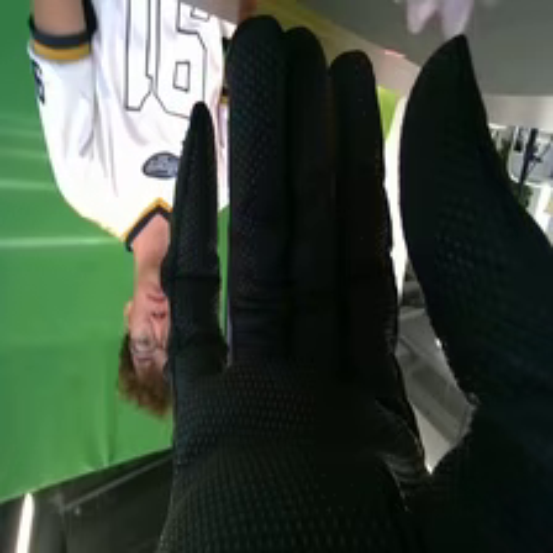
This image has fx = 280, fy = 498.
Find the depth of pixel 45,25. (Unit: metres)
0.496 metres

